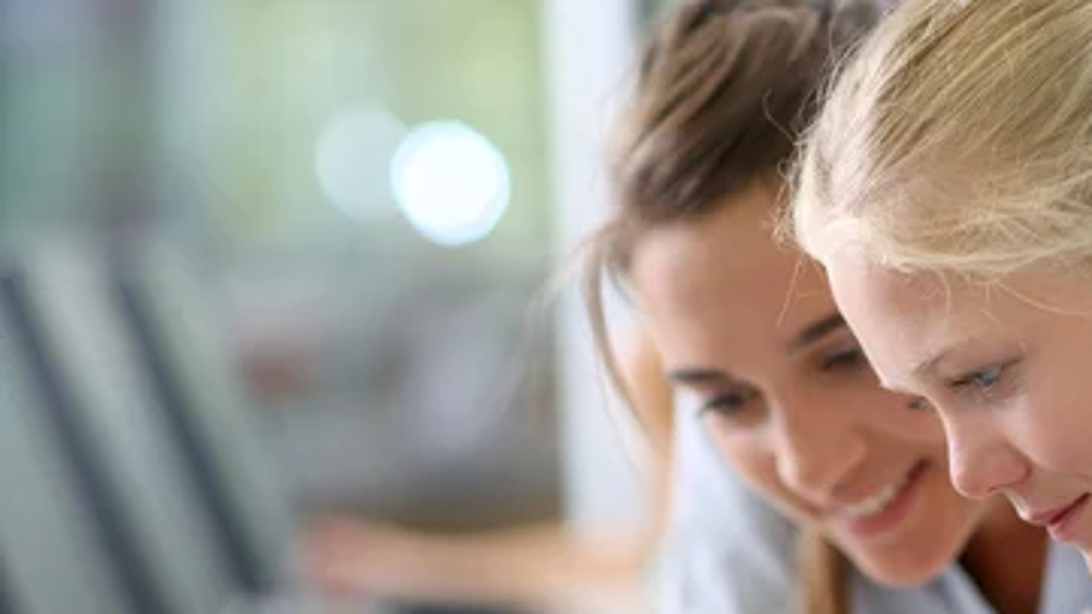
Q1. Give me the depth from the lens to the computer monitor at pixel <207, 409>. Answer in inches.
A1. About 94.3 inches from the camera.

